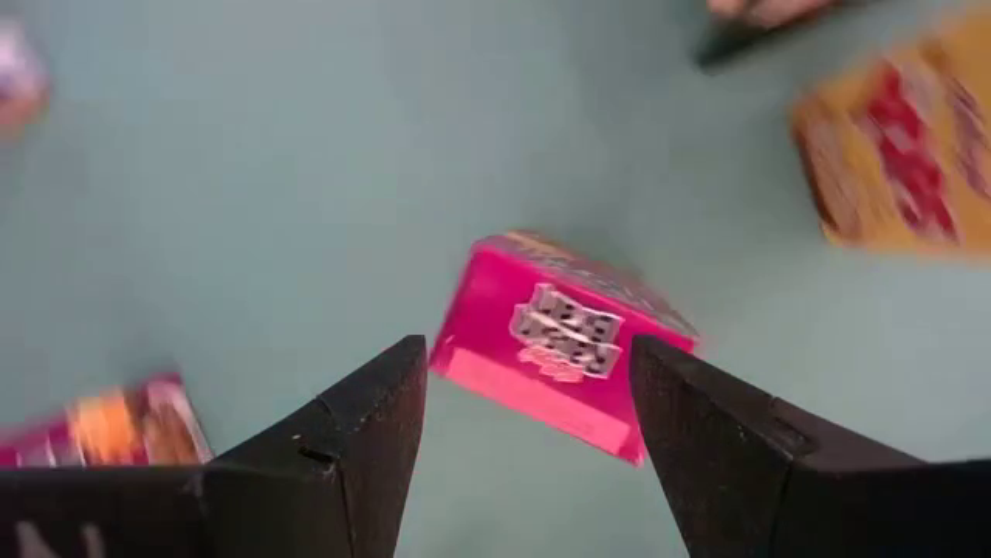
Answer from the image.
Q1. If you use the pink box at (548,312) as a reference, is the yellow box at (889,124) on the left or the right in the photo?
A1. Right

Q2. Which way does the yellow box at (889,124) have to go in the picture to reach the pink box at (548,312)? Up or down?
A2. Down

Q3. Suppose the gripper extends 80 mm forward. Do the fingertips end up short of the point level with the pink box at (548,312)? True or false?
A3. False

